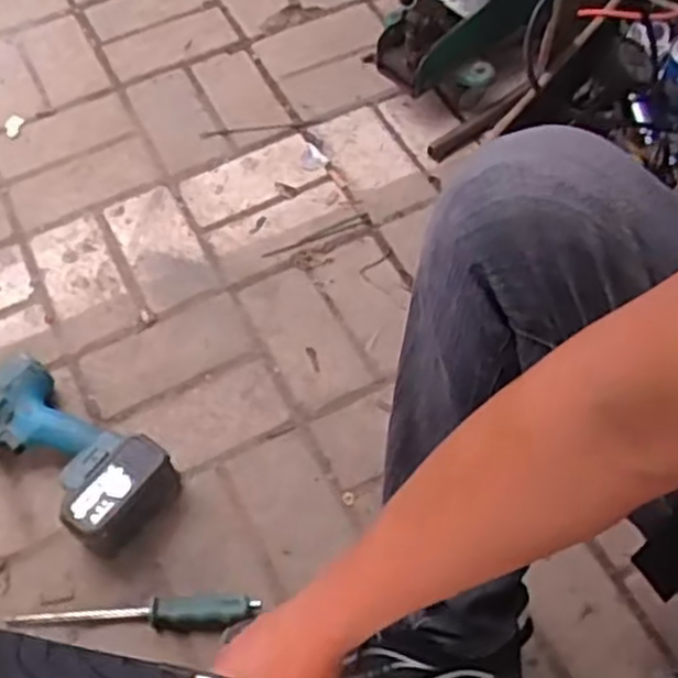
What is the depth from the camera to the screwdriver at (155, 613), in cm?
79.3
